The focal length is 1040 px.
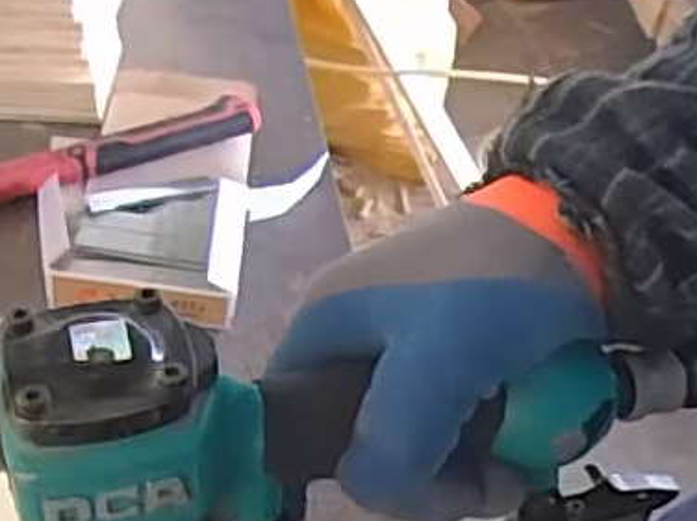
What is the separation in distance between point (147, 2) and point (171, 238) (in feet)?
1.106

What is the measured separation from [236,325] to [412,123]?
49.97 inches

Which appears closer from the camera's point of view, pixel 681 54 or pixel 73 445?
pixel 73 445

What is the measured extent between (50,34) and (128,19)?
0.154 m

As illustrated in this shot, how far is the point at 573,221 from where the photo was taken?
0.315 m

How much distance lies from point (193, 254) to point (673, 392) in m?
0.420

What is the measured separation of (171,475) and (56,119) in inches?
24.15

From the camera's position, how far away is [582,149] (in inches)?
12.80

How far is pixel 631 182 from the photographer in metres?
0.317

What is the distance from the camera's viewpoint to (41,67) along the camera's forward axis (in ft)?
2.684

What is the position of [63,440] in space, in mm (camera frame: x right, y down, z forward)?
(-74, 47, 269)

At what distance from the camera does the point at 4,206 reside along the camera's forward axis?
75.7cm

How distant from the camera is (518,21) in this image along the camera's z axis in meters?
2.461

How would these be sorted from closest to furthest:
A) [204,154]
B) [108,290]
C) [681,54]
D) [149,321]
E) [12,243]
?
[149,321] → [681,54] → [108,290] → [12,243] → [204,154]

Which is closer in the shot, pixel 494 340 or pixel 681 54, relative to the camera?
pixel 494 340

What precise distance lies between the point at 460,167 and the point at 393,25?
13.46 inches

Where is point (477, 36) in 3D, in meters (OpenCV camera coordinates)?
(0.292, -0.508, 2.400)

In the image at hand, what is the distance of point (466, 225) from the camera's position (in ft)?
1.067

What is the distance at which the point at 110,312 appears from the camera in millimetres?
301

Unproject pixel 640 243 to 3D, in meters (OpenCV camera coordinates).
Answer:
(0.088, -0.005, 0.317)

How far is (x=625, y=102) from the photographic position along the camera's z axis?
32.9cm

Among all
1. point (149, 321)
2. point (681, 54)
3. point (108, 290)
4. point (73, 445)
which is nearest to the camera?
point (73, 445)
